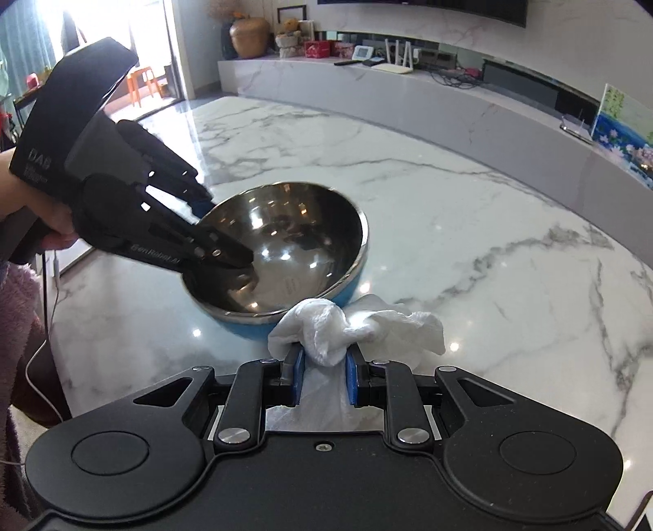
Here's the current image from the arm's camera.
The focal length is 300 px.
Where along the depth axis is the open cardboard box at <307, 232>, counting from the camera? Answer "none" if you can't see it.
none
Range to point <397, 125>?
139.3 cm
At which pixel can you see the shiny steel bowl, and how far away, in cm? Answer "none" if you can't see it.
<286, 245>, 23.1 cm
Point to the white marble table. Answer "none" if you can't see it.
<469, 229>
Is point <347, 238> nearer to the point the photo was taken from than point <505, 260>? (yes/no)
yes
